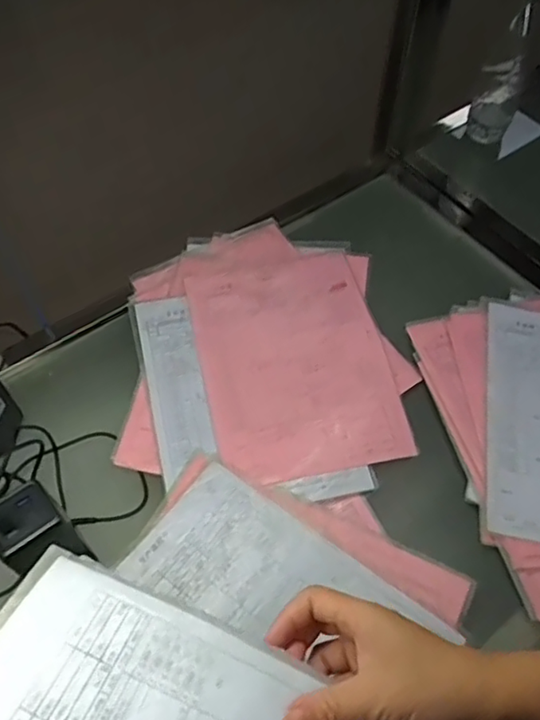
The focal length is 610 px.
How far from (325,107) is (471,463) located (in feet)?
1.797

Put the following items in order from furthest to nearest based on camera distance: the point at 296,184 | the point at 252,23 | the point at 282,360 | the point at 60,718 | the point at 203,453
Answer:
the point at 296,184
the point at 252,23
the point at 282,360
the point at 203,453
the point at 60,718

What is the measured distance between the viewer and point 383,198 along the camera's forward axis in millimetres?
892

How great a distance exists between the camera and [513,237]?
84.3 cm

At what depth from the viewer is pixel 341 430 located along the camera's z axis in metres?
0.675

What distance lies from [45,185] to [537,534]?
92.1 cm

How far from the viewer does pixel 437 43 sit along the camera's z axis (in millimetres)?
794

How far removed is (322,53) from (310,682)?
2.596 ft

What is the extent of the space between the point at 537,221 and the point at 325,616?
1339mm

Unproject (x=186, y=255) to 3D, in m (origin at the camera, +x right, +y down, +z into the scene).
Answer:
(-0.110, -0.138, 0.814)

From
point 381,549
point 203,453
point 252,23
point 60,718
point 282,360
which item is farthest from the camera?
point 252,23

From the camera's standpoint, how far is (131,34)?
95.1 cm

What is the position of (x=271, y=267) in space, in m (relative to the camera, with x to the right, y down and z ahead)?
(0.002, -0.122, 0.813)

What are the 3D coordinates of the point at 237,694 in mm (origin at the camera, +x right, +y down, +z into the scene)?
(-18, 186, 334)

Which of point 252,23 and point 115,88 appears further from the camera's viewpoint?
point 115,88

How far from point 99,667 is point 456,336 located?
563 millimetres

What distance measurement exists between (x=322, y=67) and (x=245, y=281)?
0.330 metres

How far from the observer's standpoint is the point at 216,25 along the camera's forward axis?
2.996ft

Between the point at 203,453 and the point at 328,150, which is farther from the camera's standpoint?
the point at 328,150

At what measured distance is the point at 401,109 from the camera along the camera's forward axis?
85.7 centimetres

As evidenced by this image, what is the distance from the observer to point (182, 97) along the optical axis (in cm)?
98.8

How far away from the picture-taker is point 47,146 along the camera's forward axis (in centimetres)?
103.3

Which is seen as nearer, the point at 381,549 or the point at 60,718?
the point at 60,718
